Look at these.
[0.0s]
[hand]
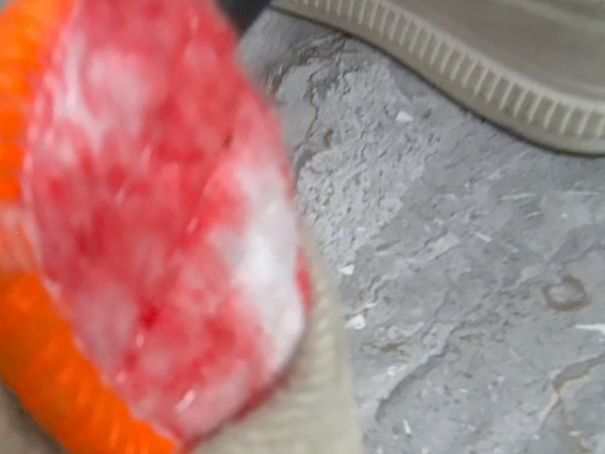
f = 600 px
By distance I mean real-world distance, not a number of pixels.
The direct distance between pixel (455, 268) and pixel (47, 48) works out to 17 cm.
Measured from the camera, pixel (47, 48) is 5 cm away.
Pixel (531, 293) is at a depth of 20 cm.
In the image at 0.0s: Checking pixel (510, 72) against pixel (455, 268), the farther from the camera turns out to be pixel (510, 72).
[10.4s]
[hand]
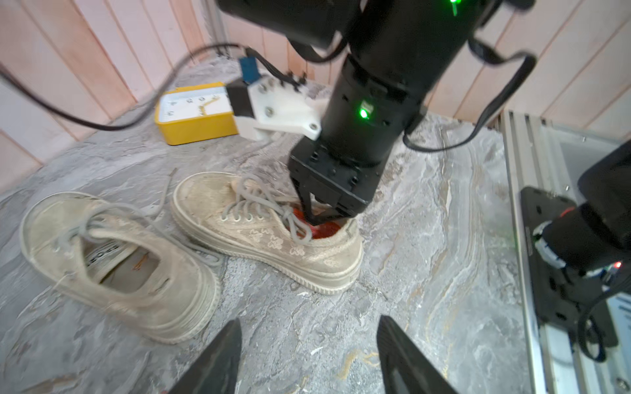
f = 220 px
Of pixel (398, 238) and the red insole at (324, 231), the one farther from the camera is pixel (398, 238).
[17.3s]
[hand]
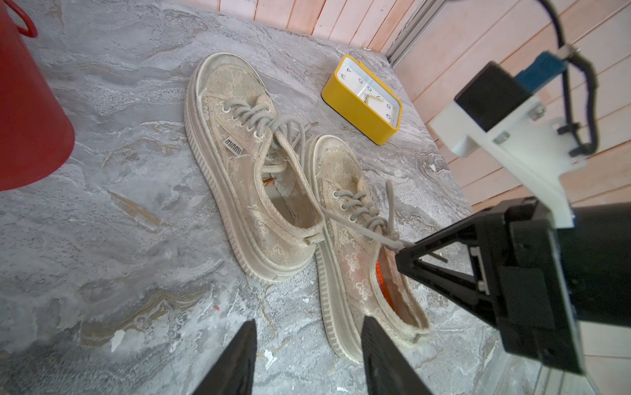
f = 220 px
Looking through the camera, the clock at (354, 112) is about 37 cm away.
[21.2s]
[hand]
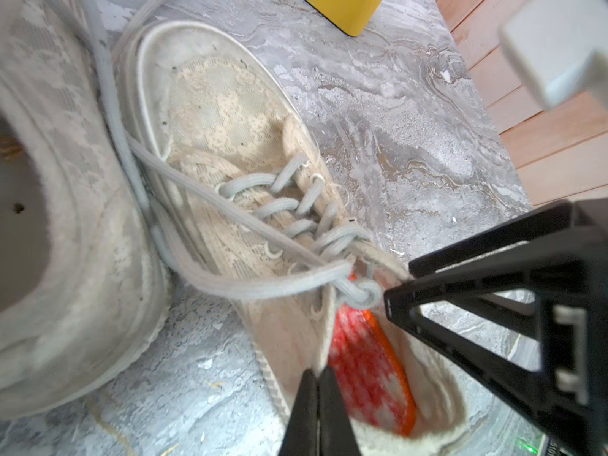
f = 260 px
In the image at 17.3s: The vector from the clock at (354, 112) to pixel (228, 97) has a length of 21 cm.
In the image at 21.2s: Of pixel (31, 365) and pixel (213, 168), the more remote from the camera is pixel (213, 168).
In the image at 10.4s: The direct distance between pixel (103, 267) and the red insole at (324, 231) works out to 21 cm.
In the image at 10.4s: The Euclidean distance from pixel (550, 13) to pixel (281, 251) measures 55 cm.
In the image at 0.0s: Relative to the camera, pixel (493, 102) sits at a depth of 25 cm.
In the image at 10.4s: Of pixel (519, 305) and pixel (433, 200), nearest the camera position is pixel (519, 305).
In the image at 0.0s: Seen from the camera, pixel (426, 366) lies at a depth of 18 cm.
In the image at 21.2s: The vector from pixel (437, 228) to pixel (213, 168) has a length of 22 cm.
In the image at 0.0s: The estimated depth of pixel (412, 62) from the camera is 26 cm.
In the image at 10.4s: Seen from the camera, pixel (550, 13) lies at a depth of 36 cm.
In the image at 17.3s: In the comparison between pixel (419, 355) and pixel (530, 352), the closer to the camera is pixel (530, 352).
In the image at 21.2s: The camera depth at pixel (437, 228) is 26 cm.
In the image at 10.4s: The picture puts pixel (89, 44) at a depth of 38 cm.
